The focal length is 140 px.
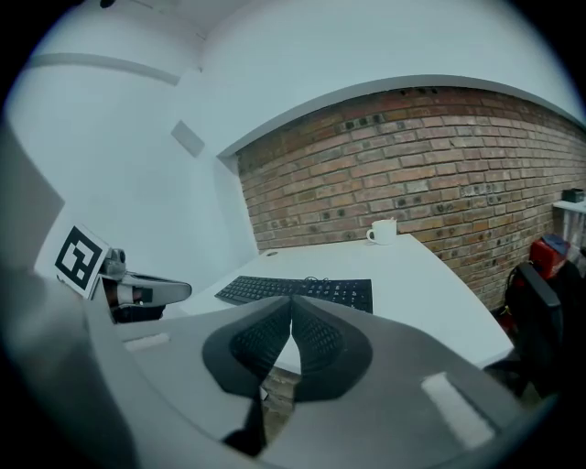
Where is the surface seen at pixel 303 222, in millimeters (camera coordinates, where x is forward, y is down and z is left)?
(747, -51, -56)

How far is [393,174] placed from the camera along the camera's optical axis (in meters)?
0.511

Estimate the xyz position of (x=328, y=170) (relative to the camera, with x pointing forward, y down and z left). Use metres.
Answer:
(0.631, -0.295, -0.170)

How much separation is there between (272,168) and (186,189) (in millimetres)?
503

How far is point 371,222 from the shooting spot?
0.601 meters

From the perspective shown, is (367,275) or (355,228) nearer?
(367,275)

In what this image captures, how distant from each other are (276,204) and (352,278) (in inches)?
23.16

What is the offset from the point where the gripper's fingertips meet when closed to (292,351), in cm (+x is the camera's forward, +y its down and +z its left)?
(7.5, 13.8, -0.6)

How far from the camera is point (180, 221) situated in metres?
0.604

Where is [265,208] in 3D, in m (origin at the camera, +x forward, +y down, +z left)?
(0.829, -0.141, 0.165)

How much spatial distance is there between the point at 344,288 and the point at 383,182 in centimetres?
51.7

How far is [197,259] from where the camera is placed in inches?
25.65

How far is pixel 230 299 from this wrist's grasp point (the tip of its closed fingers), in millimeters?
324

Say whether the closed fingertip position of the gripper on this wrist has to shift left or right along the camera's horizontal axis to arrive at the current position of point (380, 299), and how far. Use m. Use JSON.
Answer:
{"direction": "right", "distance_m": 0.185}

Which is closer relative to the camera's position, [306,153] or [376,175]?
[376,175]

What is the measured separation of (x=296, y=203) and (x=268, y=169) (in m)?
0.267

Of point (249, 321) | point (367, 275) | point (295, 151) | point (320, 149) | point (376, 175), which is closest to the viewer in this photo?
point (249, 321)

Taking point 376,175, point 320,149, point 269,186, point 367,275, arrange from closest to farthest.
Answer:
1. point 367,275
2. point 376,175
3. point 320,149
4. point 269,186

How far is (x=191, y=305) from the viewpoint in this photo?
369mm

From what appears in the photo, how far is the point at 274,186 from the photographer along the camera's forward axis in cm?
77.2

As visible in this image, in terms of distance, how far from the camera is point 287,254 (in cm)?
70.6

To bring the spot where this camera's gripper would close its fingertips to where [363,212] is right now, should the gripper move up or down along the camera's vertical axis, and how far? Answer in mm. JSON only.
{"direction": "up", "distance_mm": 140}

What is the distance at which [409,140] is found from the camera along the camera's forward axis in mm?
438

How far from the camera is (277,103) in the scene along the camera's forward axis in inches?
19.50

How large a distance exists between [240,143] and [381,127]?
28.44 inches

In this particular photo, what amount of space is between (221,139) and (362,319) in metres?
0.950
